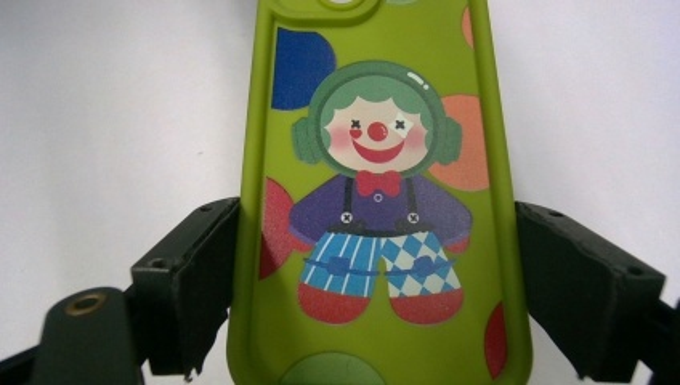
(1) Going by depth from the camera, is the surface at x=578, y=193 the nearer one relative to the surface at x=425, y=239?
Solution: No.
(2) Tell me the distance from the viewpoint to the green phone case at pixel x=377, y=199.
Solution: ~3.3 inches.
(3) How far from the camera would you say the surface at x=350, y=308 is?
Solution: ~3.0 inches.
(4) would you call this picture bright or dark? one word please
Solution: bright
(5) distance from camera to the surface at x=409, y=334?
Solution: ~2.9 inches.
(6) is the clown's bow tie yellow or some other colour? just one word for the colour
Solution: red
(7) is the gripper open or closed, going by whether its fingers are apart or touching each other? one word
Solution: open
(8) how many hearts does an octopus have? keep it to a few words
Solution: three hearts
